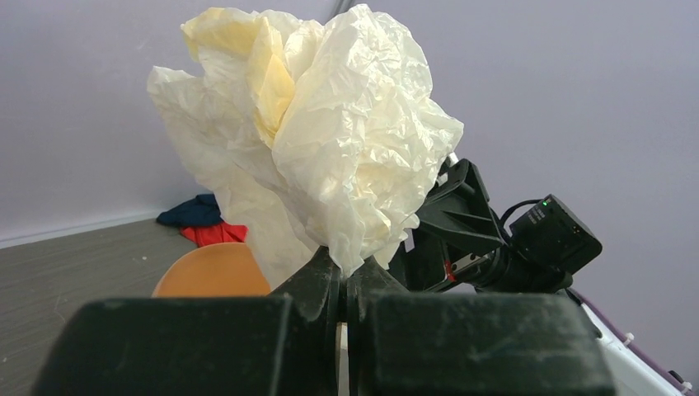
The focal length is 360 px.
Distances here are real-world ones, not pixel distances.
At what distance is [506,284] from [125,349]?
1.217 feet

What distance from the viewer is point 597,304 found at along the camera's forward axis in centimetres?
67.2

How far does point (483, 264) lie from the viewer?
324mm

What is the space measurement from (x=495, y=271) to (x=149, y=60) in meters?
0.650

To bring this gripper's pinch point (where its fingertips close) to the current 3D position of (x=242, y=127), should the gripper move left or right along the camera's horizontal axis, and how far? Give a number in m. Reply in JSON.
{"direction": "left", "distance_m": 0.035}

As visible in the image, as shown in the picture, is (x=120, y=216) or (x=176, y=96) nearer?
(x=176, y=96)

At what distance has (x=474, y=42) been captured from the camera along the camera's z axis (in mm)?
717

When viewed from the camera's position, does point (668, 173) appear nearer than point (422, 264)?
No

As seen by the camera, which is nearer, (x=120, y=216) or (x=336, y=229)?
(x=336, y=229)

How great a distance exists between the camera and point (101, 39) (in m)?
0.550

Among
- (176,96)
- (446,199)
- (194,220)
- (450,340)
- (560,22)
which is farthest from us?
(194,220)

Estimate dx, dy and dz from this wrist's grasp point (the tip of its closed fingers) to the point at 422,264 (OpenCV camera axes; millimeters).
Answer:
(70, 41, 179)

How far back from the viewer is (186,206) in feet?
2.869

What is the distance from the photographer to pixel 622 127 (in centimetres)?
60.8

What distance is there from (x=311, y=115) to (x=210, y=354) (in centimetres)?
8.6

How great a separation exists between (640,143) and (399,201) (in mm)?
684

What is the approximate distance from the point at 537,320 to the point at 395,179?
0.279 feet

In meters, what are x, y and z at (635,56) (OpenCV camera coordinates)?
(0.475, -0.239, 0.584)

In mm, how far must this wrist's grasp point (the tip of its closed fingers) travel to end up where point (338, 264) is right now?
42

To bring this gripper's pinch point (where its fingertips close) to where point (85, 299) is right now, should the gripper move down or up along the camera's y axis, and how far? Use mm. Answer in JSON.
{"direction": "down", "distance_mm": 150}

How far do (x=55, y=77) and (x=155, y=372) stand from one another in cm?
69.5

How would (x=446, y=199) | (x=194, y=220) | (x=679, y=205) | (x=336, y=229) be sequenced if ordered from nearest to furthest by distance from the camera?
(x=336, y=229), (x=446, y=199), (x=679, y=205), (x=194, y=220)

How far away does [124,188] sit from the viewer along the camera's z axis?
0.743 metres

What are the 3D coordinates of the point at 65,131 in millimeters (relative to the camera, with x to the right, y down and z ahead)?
(-477, -116, 592)

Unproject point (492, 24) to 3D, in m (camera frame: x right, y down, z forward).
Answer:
(0.282, -0.346, 0.694)

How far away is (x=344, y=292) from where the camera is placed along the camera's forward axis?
0.092 metres

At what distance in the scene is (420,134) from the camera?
117mm
